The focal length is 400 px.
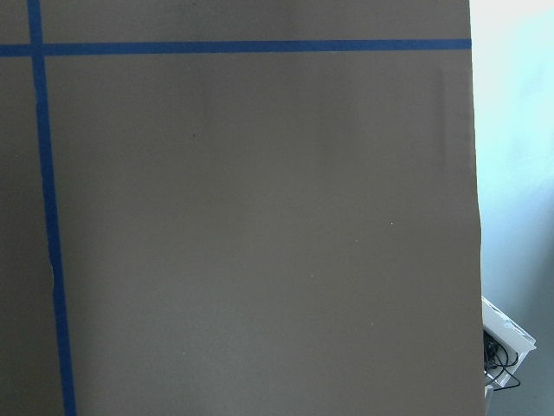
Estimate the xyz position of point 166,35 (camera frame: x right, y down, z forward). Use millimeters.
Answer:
(-99, -153, 357)

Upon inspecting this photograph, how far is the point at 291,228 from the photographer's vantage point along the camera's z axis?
384 millimetres

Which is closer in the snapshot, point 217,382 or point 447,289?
point 217,382

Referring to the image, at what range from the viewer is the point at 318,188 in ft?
1.269

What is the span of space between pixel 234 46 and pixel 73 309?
0.279m

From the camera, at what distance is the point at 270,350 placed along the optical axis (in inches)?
15.29

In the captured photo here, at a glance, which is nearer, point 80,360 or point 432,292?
point 80,360

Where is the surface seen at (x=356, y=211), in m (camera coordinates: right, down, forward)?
(0.078, 0.005, 0.394)

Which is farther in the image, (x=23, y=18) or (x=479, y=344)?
(x=479, y=344)

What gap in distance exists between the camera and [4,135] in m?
0.341

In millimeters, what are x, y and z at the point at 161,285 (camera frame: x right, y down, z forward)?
(-107, 73, 368)

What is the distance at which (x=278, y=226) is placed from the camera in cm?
38.2

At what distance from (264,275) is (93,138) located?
0.651 feet

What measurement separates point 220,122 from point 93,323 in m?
0.216

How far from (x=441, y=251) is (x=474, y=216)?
5.1 cm

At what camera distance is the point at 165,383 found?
14.75 inches

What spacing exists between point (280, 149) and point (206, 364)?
0.216 metres

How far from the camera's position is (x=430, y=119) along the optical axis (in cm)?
40.0

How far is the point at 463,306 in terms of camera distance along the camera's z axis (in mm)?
417

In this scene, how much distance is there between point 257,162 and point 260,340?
17.1cm

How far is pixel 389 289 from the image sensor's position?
40.3cm
